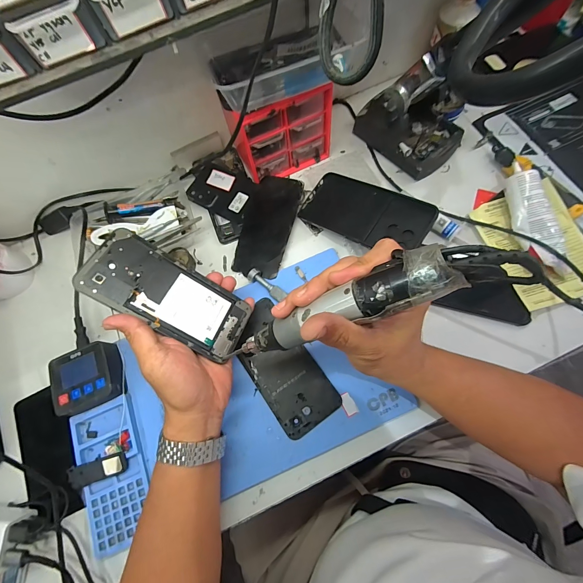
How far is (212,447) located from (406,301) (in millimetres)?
232

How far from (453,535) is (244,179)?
1.646 feet

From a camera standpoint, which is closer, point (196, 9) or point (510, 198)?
point (196, 9)

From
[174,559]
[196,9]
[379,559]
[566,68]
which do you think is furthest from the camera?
[379,559]

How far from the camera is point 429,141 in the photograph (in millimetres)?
457

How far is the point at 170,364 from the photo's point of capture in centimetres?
27.2

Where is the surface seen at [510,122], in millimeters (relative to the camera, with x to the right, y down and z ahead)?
(336, -259, 467)

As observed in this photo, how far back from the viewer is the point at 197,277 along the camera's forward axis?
1.101 feet

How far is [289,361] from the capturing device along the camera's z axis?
1.208ft

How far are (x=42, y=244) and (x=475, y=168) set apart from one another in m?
0.66

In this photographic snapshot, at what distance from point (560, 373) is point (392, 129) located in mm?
1141

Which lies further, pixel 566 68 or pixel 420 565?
pixel 420 565

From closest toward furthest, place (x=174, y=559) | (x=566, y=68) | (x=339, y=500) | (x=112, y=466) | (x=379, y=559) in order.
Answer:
1. (x=566, y=68)
2. (x=174, y=559)
3. (x=379, y=559)
4. (x=112, y=466)
5. (x=339, y=500)

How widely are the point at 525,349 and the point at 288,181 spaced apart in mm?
375

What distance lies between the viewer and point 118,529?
324 mm

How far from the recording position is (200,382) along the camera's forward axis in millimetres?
285

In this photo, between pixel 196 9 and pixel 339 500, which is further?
pixel 339 500

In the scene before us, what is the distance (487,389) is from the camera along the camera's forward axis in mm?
288

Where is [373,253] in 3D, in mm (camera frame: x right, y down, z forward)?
(61, -28, 228)

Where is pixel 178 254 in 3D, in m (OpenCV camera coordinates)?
(-0.157, -0.051, 0.421)

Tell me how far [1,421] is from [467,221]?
652mm

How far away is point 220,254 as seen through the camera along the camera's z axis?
43.5cm

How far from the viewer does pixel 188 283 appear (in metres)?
0.33
